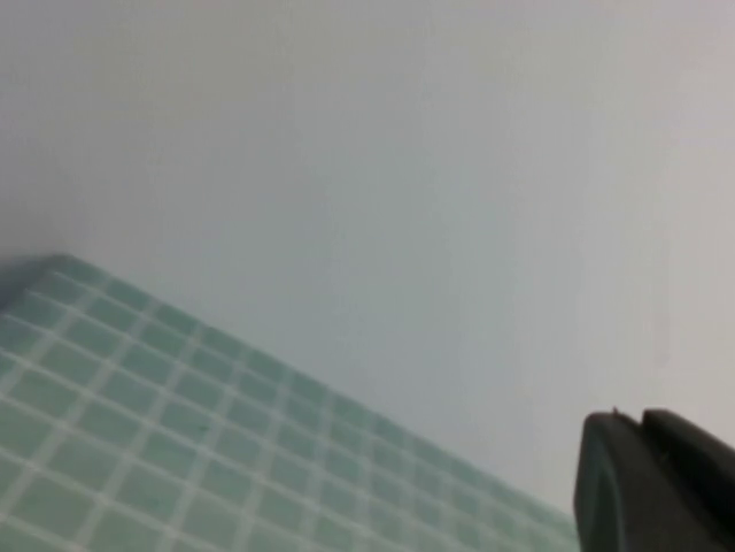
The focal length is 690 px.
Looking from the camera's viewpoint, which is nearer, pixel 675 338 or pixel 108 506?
pixel 108 506

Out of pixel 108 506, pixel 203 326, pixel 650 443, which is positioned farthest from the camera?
pixel 203 326

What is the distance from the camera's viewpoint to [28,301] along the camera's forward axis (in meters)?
0.560

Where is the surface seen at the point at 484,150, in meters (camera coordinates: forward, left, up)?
(0.571, -0.099, 0.111)

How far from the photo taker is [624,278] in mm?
634

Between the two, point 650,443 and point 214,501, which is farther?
point 214,501

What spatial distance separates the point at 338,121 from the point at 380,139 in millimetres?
38

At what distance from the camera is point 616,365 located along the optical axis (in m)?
0.680

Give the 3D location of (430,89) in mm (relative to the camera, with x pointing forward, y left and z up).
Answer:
(549, -53, 155)

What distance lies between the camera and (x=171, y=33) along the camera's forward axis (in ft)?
1.735

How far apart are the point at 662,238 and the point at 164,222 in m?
0.434

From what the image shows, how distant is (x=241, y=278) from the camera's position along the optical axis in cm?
62.9

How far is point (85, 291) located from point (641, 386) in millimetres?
532

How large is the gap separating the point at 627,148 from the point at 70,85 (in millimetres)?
448

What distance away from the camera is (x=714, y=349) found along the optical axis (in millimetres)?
667

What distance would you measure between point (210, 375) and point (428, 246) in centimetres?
22.2

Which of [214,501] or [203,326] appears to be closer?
[214,501]

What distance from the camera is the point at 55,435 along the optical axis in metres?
0.454

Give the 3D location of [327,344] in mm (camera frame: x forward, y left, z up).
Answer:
(669, 34, -57)

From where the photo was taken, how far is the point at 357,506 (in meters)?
0.561

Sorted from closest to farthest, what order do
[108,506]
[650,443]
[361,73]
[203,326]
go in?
[650,443] → [108,506] → [361,73] → [203,326]

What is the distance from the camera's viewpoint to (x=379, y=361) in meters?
0.681
